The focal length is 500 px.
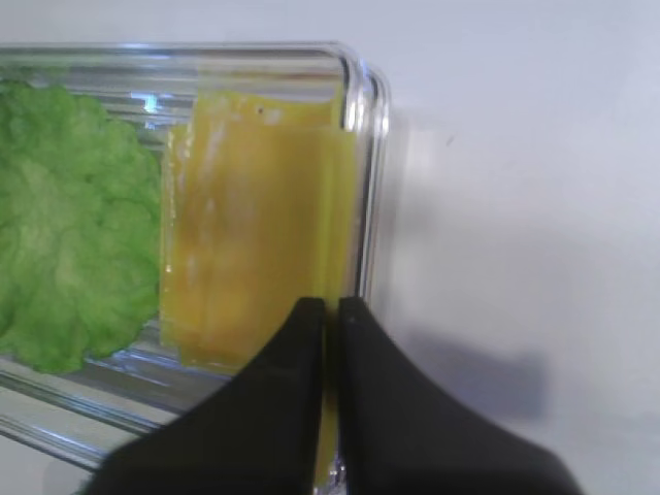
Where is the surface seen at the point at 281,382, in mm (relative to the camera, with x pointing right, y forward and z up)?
(-8, 78, -23)

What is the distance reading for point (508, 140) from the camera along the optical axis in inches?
6.88

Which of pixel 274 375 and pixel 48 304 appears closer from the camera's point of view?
pixel 274 375

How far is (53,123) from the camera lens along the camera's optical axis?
20.5cm

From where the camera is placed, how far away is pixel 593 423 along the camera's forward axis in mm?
172

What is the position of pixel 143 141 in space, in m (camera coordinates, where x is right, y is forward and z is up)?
(-0.074, 0.199, 0.036)

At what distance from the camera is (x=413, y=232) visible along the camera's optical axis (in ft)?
0.623

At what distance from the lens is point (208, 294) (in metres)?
0.181

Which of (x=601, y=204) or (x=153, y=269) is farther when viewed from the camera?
(x=153, y=269)

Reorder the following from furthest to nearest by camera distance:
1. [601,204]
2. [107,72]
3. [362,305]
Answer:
[107,72] → [601,204] → [362,305]

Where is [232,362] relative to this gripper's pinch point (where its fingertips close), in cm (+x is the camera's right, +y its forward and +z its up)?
(-3.5, 5.7, -2.1)

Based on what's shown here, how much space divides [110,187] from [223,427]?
0.539ft

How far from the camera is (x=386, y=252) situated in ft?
0.636

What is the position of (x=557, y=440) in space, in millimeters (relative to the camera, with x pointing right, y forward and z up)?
(78, 177, -73)

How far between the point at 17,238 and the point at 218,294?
0.103m

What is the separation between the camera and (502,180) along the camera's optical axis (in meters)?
0.177

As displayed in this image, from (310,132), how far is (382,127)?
0.165 feet

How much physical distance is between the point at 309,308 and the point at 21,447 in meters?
0.264

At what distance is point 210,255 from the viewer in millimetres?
178

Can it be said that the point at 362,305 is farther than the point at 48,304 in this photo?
No

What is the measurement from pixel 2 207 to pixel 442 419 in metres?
0.216

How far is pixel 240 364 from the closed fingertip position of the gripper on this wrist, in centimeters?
6.7

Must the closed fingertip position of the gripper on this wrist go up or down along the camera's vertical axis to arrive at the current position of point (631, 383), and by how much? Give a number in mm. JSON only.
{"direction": "down", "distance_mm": 25}

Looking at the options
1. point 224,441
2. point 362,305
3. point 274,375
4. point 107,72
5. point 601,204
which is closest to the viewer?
point 224,441

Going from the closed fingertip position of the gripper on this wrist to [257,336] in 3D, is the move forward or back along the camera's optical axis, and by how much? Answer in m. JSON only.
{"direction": "forward", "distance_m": 0.046}

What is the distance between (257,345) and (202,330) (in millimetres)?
28

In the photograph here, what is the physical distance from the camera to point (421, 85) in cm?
18.4
